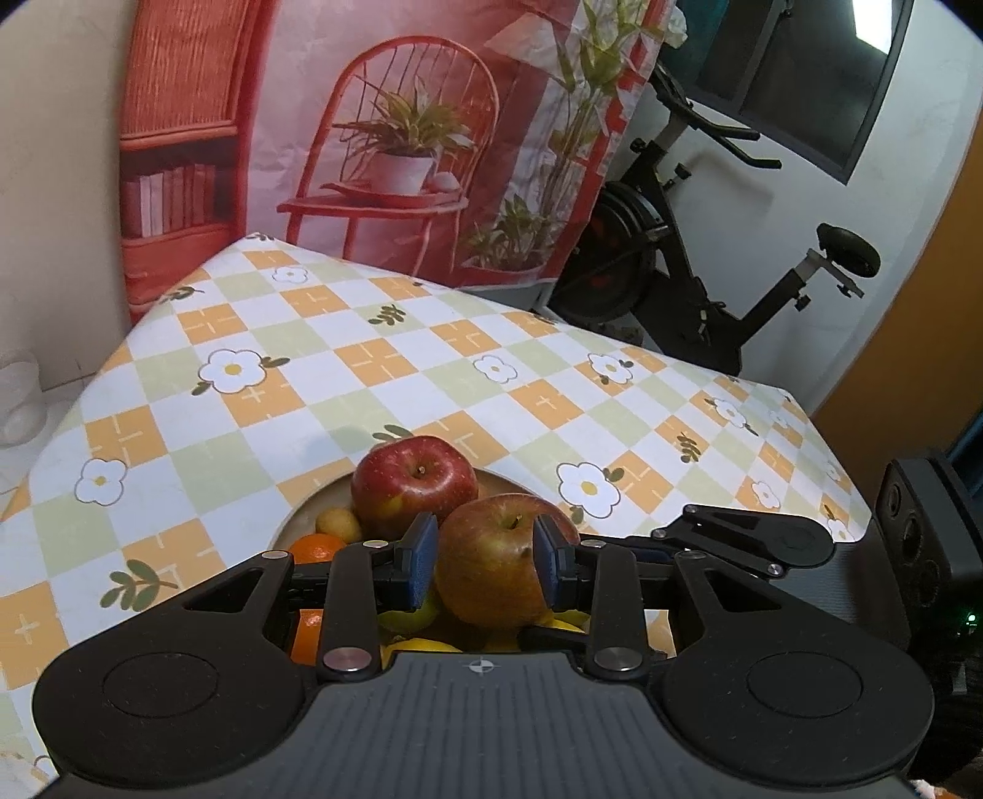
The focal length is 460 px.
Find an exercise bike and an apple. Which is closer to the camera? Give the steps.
Exercise bike: pixel (612, 276), depth ≈ 139.9 cm
Apple: pixel (411, 476), depth ≈ 23.0 cm
Compare the depths: 23.0 < 139.9
Closer to the camera: apple
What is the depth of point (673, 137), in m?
1.107
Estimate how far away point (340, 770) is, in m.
0.038
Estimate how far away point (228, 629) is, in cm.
6.1
